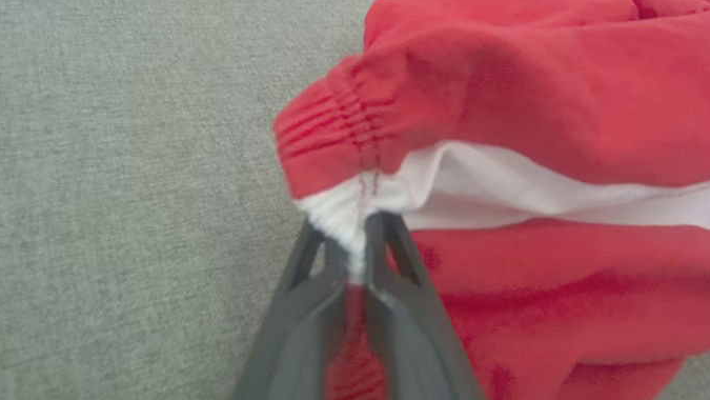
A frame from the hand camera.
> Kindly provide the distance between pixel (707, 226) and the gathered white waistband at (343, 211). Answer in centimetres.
14.4 centimetres
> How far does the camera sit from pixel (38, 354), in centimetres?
11.1 centimetres
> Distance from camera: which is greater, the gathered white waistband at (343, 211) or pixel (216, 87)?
Pixel (216, 87)
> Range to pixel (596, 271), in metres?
0.145 metres
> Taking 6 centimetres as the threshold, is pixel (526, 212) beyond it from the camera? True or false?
True
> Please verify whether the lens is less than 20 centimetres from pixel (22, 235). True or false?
True
